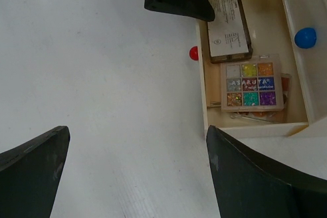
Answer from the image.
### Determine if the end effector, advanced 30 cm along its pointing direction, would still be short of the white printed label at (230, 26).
No

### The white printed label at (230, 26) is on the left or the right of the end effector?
Right

